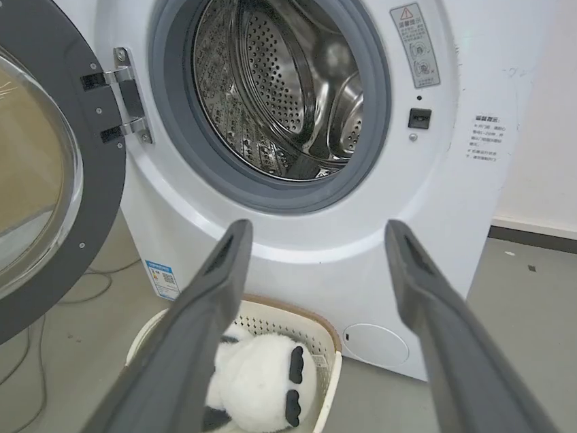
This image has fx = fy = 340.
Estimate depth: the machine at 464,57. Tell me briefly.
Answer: The camera sees the machine at 464,57 at a depth of 29.2 cm.
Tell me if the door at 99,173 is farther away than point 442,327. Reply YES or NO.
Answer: YES.
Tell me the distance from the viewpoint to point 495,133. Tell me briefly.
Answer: The range from the camera to point 495,133 is 31.4 cm.
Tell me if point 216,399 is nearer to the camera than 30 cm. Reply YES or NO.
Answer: NO.
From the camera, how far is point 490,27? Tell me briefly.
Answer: The range from the camera to point 490,27 is 27.2 cm.
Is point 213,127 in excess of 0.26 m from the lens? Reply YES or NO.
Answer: YES.
